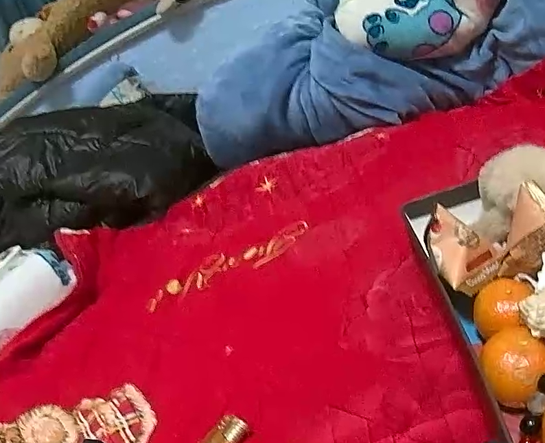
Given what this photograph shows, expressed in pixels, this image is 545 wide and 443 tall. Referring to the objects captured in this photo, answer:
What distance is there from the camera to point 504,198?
0.245 meters

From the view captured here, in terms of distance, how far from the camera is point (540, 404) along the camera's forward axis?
13.6 cm

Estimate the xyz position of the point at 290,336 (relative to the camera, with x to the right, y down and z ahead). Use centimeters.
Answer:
(1.3, 8.0, 29.0)

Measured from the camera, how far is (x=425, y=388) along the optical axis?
0.203 metres

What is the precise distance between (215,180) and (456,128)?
365 mm

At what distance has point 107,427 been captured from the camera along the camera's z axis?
27.4 cm

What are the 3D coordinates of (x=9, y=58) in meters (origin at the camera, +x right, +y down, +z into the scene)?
(-0.924, -0.643, 1.234)

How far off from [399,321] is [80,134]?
0.750 m

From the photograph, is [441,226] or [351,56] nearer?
[441,226]

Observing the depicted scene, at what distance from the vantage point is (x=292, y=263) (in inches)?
15.32

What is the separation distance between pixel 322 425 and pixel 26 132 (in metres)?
0.852

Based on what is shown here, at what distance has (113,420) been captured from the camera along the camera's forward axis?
278mm

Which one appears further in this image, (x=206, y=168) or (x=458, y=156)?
(x=206, y=168)

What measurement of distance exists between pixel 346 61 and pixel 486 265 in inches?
19.93

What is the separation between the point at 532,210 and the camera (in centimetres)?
19.4

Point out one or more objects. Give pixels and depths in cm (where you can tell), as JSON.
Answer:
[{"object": "plush red teddy-bear blanket", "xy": [292, 336], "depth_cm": 28.9}, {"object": "crumpled blue duvet", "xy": [327, 88], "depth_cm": 65.7}, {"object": "tray", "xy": [419, 212]}]

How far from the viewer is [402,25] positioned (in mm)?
593

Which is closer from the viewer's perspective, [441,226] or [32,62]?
[441,226]
